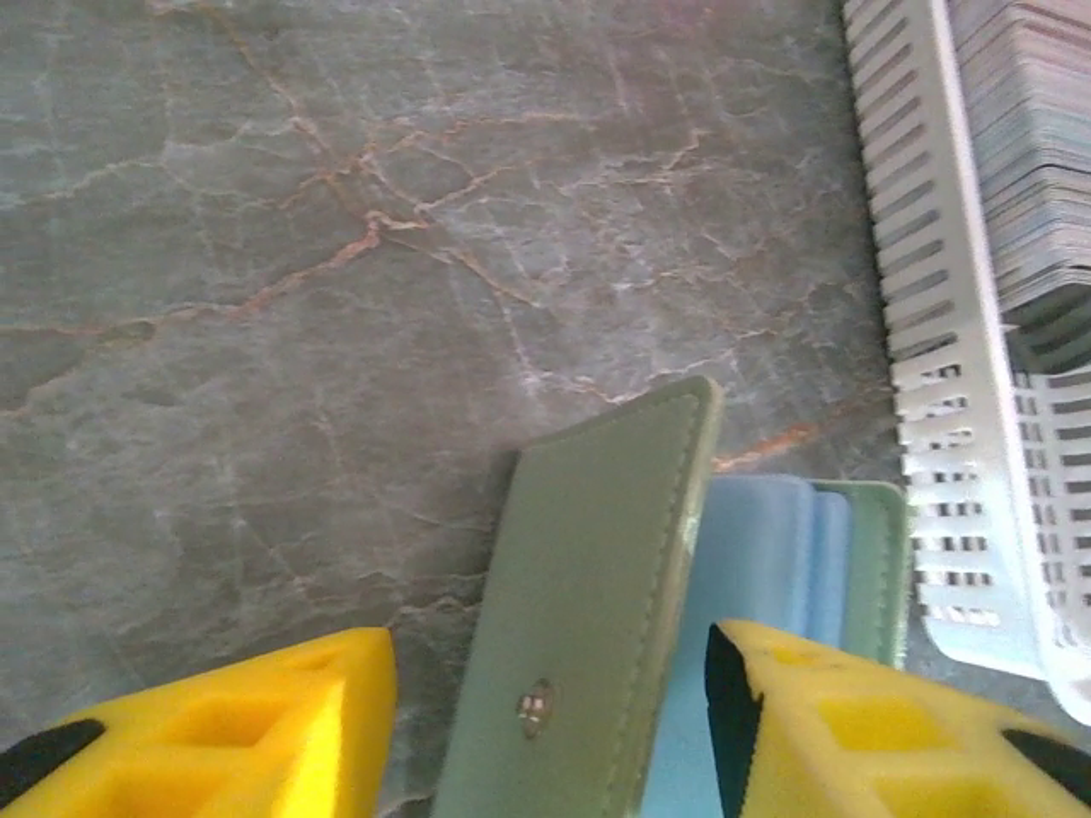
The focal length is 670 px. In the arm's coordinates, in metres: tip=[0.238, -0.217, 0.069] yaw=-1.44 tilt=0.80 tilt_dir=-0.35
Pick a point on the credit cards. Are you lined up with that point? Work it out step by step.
Credit cards: at (1032, 154)
Spot straight below the gripper: (433, 629)
Gap right in the image ≈ 0.141 m
Gap up in the image ≈ 0.117 m
Image right, in the arm's axes = (cos(yaw), sin(yaw)) = (cos(-1.44), sin(-1.44)) = (0.130, -0.991)
Image up, in the arm's axes = (-sin(yaw), cos(yaw)) = (0.991, 0.130)
Move = gap right * image right + gap up * image up = 0.141 * (0.130, -0.991) + 0.117 * (0.991, 0.130) = (0.134, -0.125) m
New position = tip + move = (0.238, -0.217) + (0.134, -0.125) = (0.372, -0.342) m
Distance to move = sqrt(0.134^2 + (-0.125)^2) = 0.183 m
Lined up (within 0.02 m)? 0.183 >= 0.02, so no
